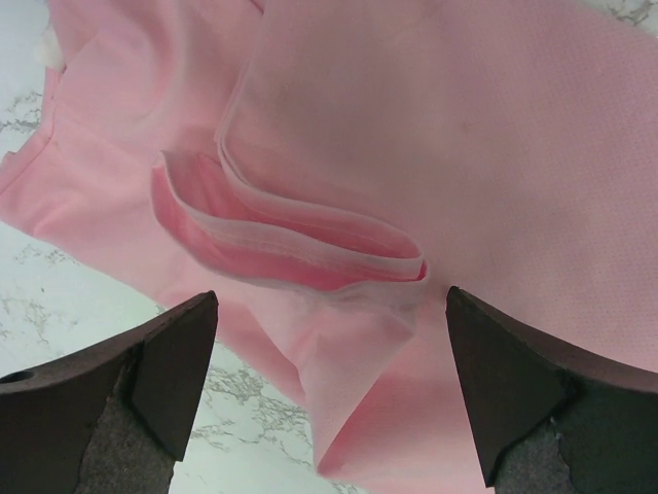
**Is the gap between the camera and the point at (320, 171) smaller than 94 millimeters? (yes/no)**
No.

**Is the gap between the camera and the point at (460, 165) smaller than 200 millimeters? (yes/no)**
Yes.

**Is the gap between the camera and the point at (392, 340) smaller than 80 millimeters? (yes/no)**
No.

